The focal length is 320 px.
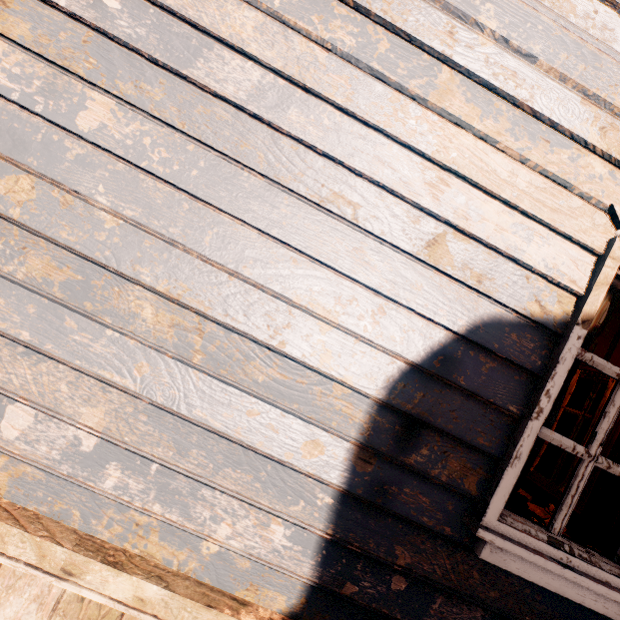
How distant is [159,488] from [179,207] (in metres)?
1.20

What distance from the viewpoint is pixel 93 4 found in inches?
52.1

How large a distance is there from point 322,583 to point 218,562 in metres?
0.47

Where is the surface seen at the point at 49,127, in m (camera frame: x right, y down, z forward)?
(-1.07, -0.75, 1.32)

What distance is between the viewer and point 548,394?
4.73 feet

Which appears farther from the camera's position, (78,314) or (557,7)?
(557,7)

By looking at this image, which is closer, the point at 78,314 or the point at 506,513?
the point at 78,314

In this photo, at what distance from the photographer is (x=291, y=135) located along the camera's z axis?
4.55ft

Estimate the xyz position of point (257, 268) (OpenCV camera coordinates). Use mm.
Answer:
(-227, -181, 1376)

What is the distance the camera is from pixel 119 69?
1.33m

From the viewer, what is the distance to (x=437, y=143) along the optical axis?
1438mm

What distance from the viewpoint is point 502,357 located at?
4.81 feet

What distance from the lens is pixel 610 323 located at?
3.86 m

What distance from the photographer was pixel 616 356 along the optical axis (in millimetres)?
3608

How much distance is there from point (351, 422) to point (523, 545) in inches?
37.3

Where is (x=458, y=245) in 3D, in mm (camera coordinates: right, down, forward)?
(678, -296, 1455)

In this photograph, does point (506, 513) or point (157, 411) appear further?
point (506, 513)

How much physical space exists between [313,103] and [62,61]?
1.03 m

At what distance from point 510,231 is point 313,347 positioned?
1.05m

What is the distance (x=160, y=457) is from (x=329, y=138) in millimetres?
1548

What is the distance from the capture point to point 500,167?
4.81 ft
